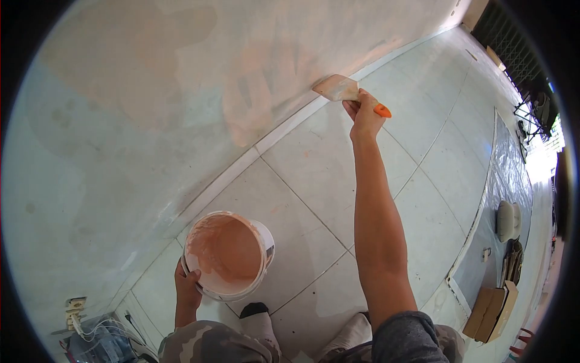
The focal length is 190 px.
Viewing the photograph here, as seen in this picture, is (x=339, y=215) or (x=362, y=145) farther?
(x=339, y=215)

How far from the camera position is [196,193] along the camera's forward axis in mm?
466

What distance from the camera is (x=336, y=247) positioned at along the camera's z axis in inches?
20.42

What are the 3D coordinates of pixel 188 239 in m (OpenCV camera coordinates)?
(-0.210, 0.101, 0.359)

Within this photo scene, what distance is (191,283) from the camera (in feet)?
1.059

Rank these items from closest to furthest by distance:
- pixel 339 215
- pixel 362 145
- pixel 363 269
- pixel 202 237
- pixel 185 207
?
1. pixel 363 269
2. pixel 362 145
3. pixel 202 237
4. pixel 185 207
5. pixel 339 215

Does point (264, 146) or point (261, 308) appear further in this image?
point (264, 146)

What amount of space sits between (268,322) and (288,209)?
0.355 m

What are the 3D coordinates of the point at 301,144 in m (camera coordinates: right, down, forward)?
(0.054, -0.157, 0.588)

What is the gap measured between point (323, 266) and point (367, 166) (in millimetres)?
326

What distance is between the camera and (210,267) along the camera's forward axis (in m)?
0.429

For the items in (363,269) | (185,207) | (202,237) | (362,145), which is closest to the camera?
(363,269)

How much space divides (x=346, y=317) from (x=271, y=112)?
24.91 inches

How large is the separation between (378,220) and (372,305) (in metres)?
0.133

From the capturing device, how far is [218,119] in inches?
12.33

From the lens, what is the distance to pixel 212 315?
0.473 meters

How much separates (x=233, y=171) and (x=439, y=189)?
0.742 meters

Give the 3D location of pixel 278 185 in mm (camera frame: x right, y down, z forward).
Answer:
(-19, -21, 566)

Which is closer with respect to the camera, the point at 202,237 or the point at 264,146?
the point at 202,237

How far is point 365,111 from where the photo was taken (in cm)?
33.0

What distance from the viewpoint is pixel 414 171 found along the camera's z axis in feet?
1.786

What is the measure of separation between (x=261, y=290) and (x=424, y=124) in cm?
87.0

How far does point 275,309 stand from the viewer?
490 millimetres
